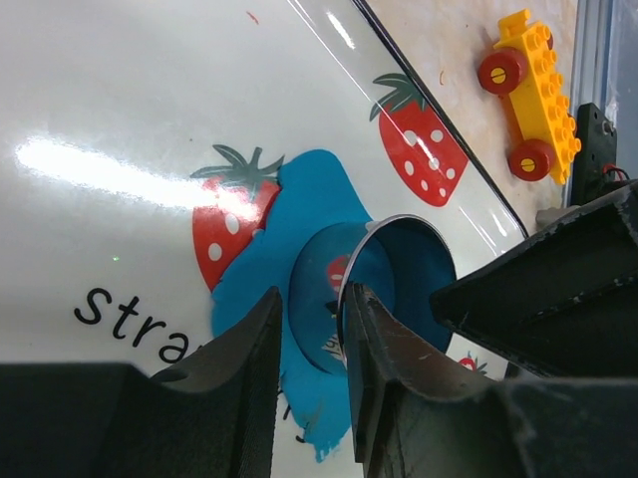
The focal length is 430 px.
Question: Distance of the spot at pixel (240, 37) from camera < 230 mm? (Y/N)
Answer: Y

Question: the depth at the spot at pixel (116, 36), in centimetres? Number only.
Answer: 14

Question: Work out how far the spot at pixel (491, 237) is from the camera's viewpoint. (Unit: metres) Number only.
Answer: 0.27

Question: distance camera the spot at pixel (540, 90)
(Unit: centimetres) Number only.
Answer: 27

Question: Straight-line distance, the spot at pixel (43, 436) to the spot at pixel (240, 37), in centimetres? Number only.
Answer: 16

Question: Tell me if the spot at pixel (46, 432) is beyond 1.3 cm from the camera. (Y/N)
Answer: Y

